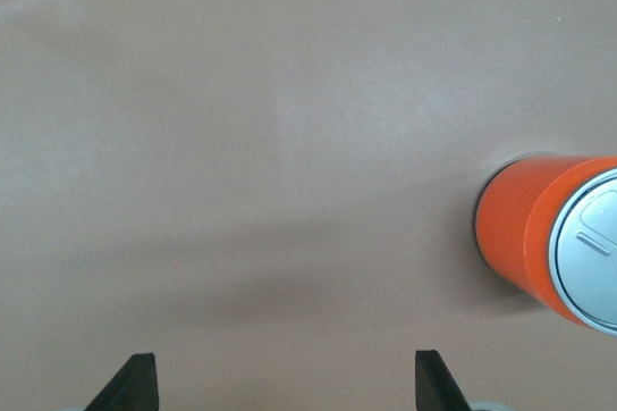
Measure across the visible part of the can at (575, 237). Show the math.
Actual span ≈ 16.7 cm
Opposite edges: (575, 157), (575, 321)
Span in the image = 321 - 157 = 164 px
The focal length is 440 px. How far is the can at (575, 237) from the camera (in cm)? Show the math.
Distance = focal length · actual span / span in the image = 440 · 16.7 / 164 = 44.8 cm
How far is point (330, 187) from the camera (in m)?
0.620
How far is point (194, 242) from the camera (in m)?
0.640
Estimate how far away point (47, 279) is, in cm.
65.9
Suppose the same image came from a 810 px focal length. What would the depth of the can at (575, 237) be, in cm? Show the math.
Distance = focal length · actual span / span in the image = 810 · 16.7 / 164 = 82.5 cm
